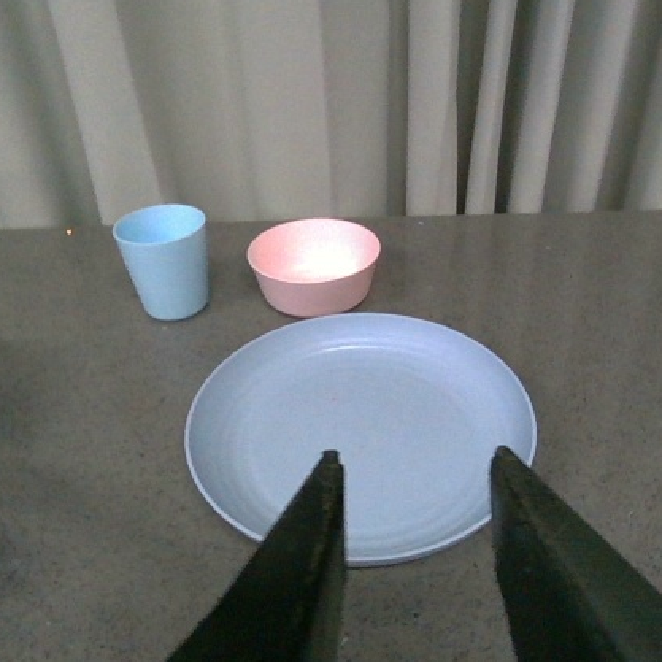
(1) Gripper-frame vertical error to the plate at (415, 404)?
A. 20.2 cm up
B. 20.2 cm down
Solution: B
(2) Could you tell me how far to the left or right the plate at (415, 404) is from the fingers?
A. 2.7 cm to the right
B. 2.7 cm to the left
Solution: A
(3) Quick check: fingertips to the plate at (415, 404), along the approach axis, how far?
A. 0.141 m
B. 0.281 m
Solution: B
